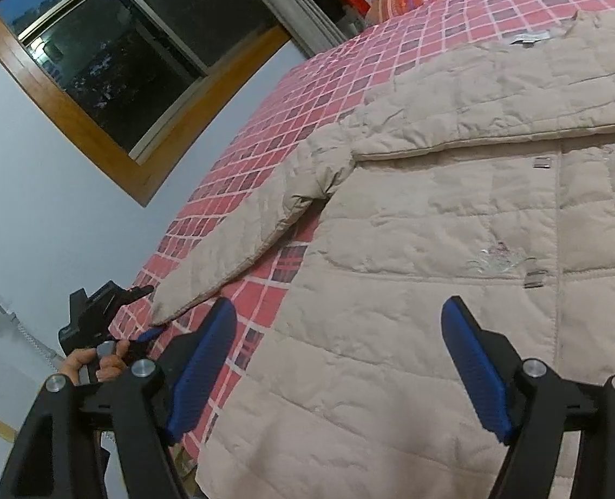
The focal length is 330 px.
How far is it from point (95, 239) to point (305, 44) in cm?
168.8

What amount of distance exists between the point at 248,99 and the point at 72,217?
1.135 meters

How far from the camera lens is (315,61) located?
2.994 ft

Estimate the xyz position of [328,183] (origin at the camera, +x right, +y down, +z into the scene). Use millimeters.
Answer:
(24, -75, 373)

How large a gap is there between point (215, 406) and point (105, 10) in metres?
1.996

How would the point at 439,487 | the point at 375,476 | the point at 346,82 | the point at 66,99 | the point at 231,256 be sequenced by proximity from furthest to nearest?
the point at 66,99, the point at 346,82, the point at 231,256, the point at 375,476, the point at 439,487

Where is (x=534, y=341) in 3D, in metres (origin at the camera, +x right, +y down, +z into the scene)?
(0.127, 0.056, 0.155)

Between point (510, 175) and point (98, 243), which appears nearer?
point (510, 175)

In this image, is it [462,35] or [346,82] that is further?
[346,82]

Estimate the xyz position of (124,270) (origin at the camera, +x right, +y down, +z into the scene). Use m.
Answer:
(-0.823, 0.108, 1.344)

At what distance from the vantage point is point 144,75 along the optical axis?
1.436 meters

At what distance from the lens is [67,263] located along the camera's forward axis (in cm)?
116.9

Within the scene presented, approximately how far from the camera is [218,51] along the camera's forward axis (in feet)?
5.482

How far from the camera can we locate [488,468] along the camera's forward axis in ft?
0.434

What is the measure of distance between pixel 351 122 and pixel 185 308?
37.2 cm

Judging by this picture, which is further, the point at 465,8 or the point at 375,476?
the point at 465,8

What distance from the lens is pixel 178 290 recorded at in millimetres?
534

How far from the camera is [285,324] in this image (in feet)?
0.989

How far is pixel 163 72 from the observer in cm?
150.1

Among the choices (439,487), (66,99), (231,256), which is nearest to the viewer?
(439,487)

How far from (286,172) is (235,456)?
379 millimetres

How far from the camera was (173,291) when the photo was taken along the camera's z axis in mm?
545

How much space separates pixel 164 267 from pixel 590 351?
0.705 metres
